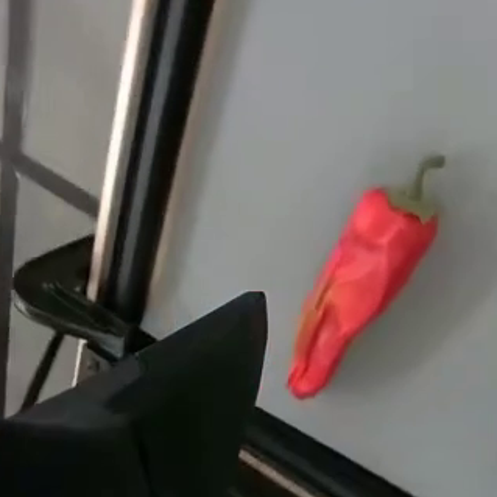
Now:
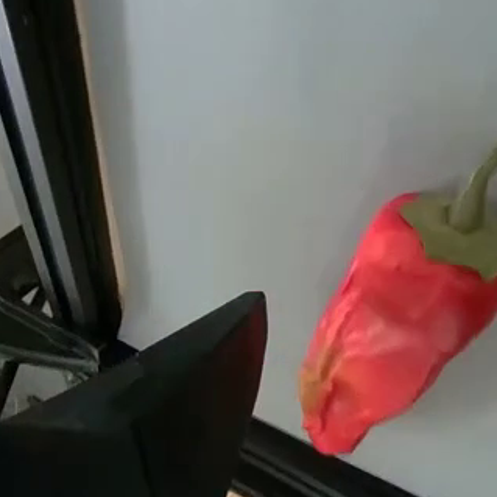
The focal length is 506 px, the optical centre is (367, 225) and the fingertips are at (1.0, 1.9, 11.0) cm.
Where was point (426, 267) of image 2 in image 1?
[390, 213]
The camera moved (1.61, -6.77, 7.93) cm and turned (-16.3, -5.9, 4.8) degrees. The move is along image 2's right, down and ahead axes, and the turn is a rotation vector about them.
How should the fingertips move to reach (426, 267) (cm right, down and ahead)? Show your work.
In image 1: (390, 213)
Lens distortion: small
Corrected for the turn = (390, 213) rotated by (16.3, 5.9, -4.8) degrees = (438, 59)
Shift in y = 59 - 267 = -208 px
Pixels from centre = 59 - 225 = -166 px
Depth = (focal length × move down - pixels from centre × move ahead) / shift = (506 × (-6.77) - (-166) × 7.93) / (-208) = (-3425.62 - (-1316.38)) / (-208) = -2109.24 / (-208) = 10.1 cm
Right of the camera = (x - centre x) × depth / focal length = (426 - 367) × 10.1 / 506 = 1.2 cm
Down from the camera = (y - centre y) × depth / focal length = (267 - 225) × 10.1 / 506 = 0.8 cm
Offset = (right, down, depth) - fingertips = (1.2, 0.8, 10.1) - (1.0, 1.9, 11.0) = (0.2, -1.1, -0.9) cm
Is that point where the fingertips would close? maybe
